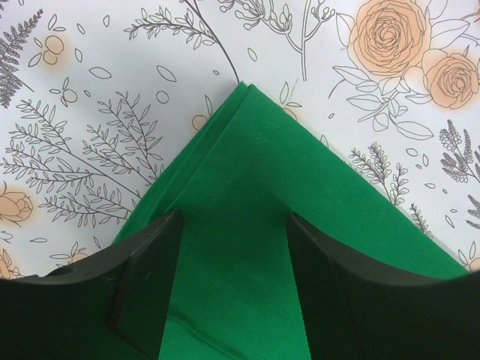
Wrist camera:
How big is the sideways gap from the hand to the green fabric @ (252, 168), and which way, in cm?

right by 1.0 cm

